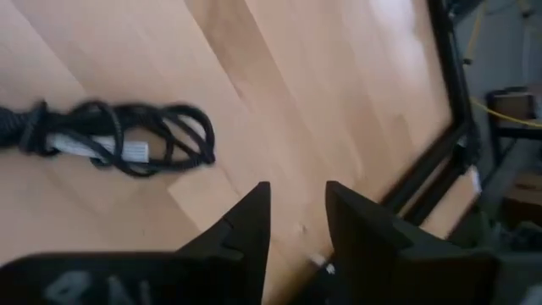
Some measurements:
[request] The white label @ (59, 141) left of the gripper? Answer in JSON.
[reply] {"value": true}
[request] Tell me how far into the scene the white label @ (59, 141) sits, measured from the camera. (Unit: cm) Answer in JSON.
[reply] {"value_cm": 15.3}
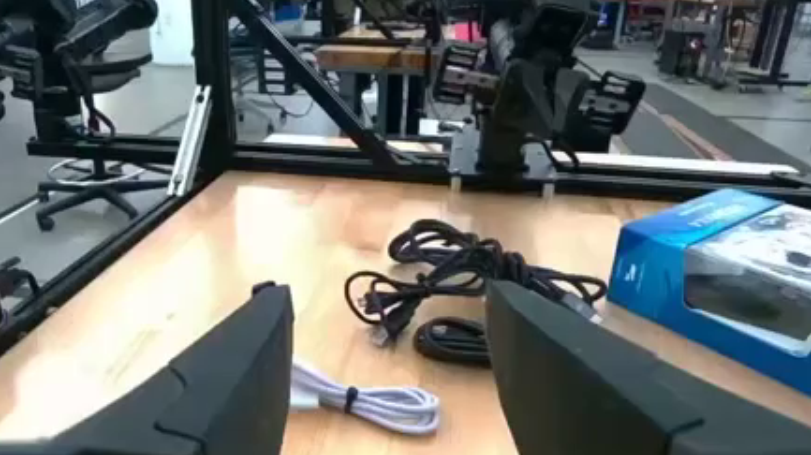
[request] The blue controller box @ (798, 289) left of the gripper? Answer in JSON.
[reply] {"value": false}
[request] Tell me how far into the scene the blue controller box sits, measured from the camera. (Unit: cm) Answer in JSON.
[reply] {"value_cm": 37.5}
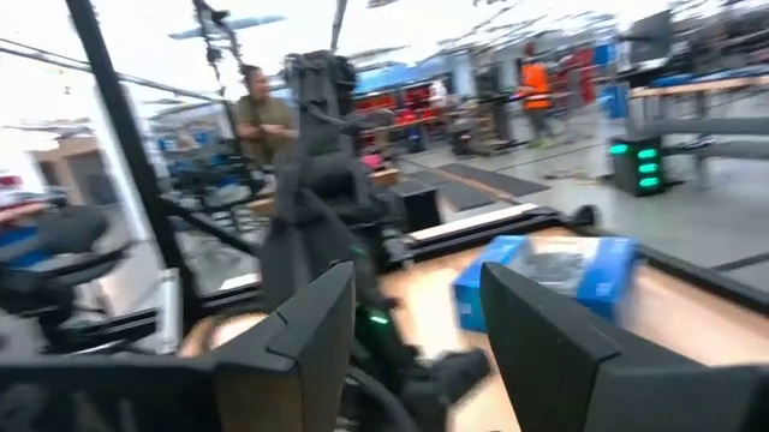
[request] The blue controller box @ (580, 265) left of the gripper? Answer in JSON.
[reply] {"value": false}
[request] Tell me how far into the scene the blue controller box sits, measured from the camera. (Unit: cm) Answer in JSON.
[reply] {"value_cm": 45.2}
